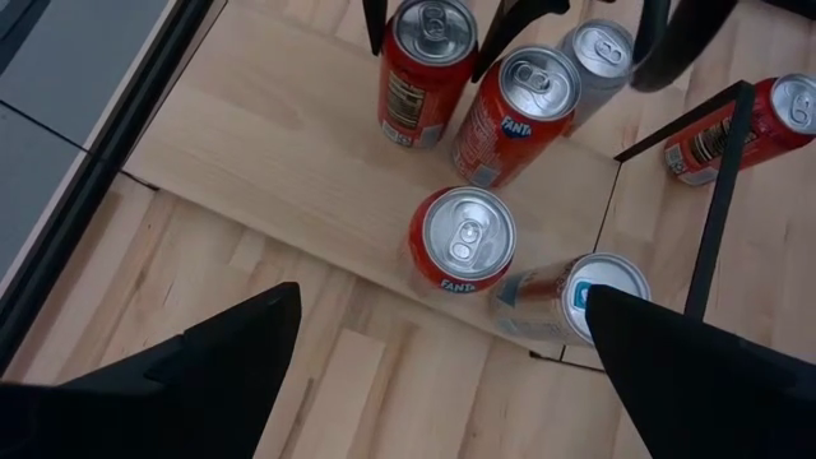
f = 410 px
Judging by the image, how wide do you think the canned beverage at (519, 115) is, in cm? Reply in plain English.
From the image, the width of the canned beverage at (519, 115) is estimated at 6.0 centimeters.

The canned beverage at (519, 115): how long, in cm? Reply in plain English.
Tip to tip, the canned beverage at (519, 115) measures about 12.3 centimeters.

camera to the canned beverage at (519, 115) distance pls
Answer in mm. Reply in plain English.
The depth of the canned beverage at (519, 115) is 261 millimeters.

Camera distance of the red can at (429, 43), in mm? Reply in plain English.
The estimated depth of the red can at (429, 43) from the camera is 264 millimeters.

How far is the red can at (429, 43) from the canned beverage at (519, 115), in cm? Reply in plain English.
The distance separating the red can at (429, 43) and the canned beverage at (519, 115) is roughly 7.4 centimeters.

